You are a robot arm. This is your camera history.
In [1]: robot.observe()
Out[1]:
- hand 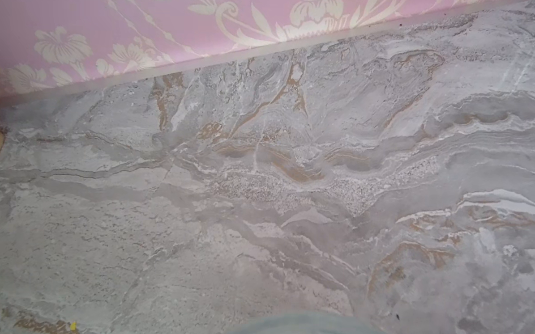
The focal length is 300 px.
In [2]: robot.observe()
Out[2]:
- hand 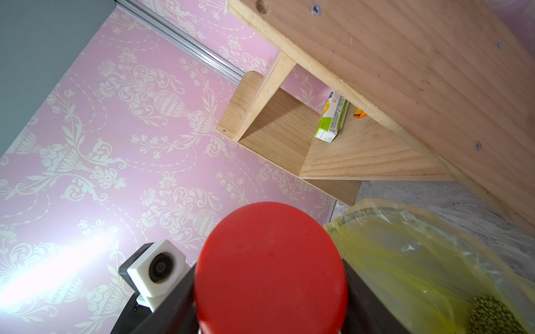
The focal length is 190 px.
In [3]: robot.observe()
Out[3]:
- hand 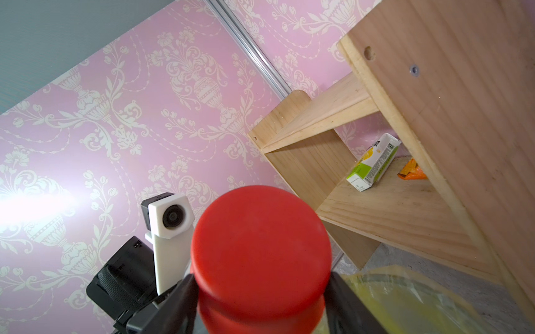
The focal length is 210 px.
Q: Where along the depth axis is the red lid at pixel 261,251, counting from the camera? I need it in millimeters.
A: 82 mm.
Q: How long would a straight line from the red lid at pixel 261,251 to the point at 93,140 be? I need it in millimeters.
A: 695 mm.
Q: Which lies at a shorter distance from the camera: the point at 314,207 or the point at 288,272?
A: The point at 288,272.
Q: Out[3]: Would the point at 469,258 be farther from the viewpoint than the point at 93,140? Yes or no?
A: No.
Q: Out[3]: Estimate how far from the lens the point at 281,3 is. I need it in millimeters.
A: 530 mm.
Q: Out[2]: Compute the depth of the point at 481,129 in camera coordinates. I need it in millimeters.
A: 201 mm.
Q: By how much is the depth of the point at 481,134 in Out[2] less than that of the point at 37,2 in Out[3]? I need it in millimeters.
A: 334 mm.
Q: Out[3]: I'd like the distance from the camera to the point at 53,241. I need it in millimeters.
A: 527 mm.
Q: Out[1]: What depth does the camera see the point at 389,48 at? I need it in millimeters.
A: 329 mm.
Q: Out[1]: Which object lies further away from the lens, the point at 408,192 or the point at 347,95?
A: The point at 347,95.
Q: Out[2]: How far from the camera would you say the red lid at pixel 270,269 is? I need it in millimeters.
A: 75 mm.
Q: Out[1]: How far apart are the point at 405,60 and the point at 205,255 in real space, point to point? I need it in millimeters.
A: 269 mm.
